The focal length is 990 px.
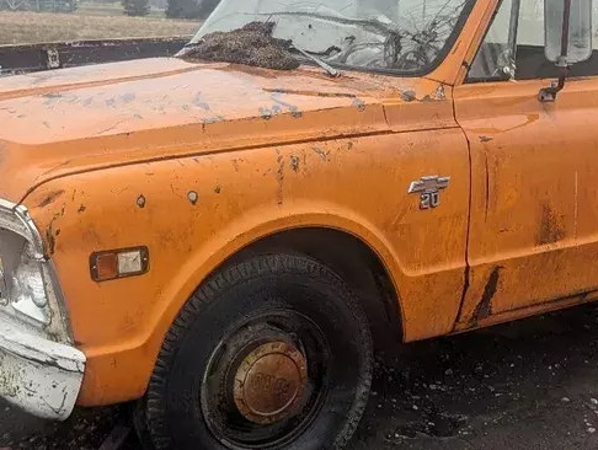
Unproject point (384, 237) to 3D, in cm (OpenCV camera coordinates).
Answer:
(30, 5, 350)

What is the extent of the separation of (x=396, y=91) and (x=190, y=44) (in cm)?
132

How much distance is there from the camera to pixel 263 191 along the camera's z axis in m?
3.20

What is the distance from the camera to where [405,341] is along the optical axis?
3.76 meters

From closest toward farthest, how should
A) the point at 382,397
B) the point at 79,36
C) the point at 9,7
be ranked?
the point at 382,397
the point at 79,36
the point at 9,7

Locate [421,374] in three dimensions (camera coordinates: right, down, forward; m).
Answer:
(0.58, 0.70, 4.61)

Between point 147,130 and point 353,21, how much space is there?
1321 mm

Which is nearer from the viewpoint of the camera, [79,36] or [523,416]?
[523,416]

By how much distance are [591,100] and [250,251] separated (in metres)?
1.77

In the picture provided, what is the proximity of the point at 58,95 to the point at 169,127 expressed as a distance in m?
0.64

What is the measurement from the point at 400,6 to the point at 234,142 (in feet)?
3.87

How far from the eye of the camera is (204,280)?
3.17 metres

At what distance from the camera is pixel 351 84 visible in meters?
3.73

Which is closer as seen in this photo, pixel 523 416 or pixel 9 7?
pixel 523 416

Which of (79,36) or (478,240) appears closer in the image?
(478,240)

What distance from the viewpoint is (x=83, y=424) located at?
13.1 ft

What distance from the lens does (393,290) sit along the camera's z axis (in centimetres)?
362

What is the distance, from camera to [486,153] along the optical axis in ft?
12.3

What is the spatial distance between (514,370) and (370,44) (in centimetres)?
176

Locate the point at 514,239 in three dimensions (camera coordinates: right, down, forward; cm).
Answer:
(86, 6, 389)

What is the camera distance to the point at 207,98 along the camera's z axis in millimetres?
3480

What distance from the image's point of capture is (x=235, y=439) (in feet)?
11.4

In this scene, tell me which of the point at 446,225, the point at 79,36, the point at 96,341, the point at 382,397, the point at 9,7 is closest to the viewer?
the point at 96,341
